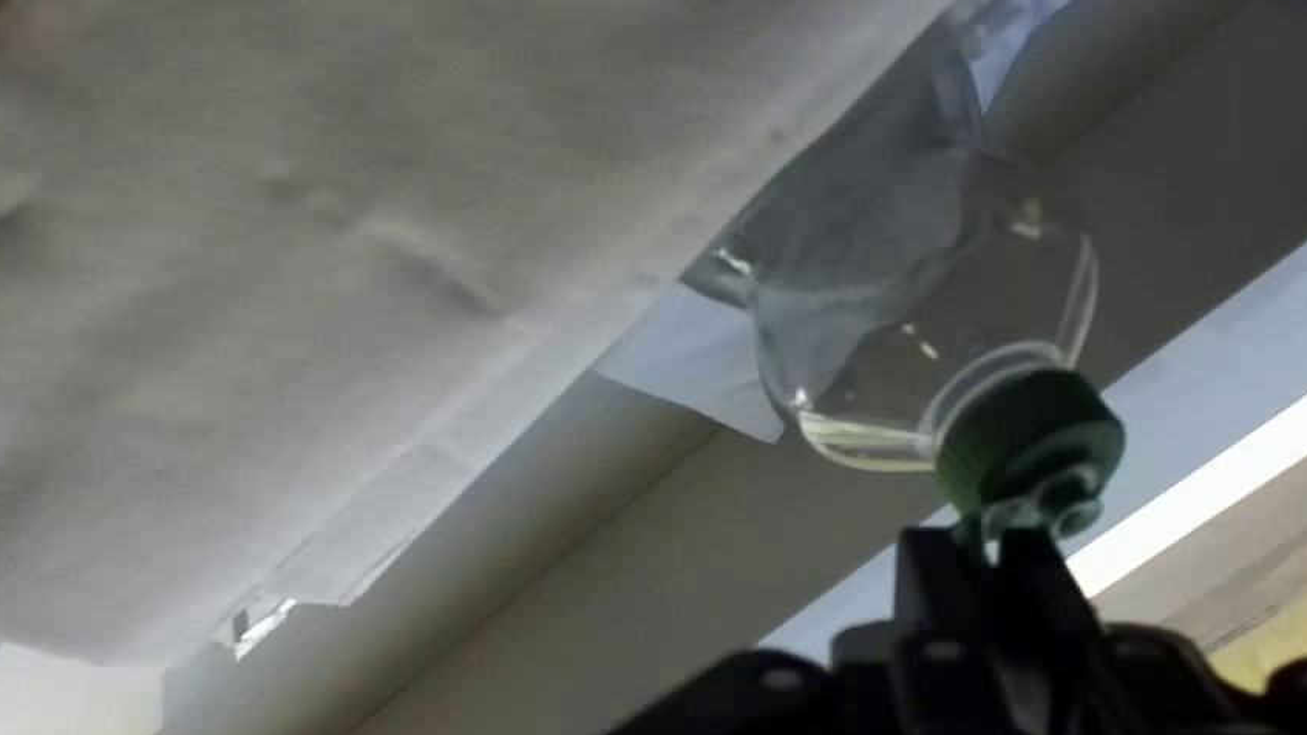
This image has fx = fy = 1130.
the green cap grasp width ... 2.8 cm
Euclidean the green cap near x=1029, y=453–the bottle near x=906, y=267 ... 4.6 cm
